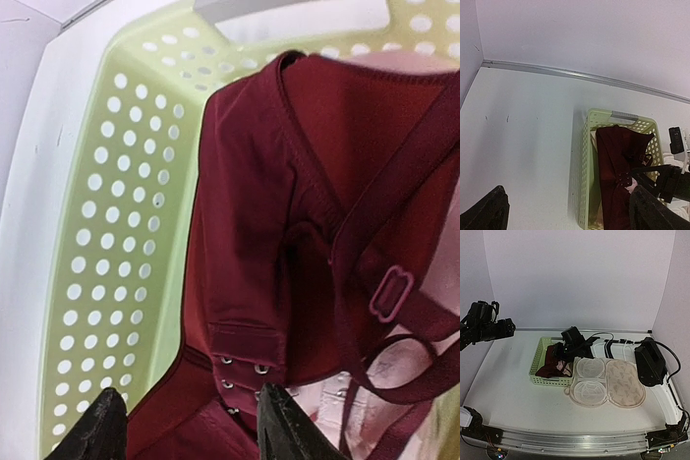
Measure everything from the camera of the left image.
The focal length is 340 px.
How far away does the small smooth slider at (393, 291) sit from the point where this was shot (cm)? It's 8.9cm away.
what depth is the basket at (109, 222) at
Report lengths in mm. The basket at (109, 222) sits about 176mm away.
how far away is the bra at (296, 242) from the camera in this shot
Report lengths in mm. Somewhere near 127mm.
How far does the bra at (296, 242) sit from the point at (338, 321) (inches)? Best guess: 1.5in.
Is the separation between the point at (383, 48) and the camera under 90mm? Nope
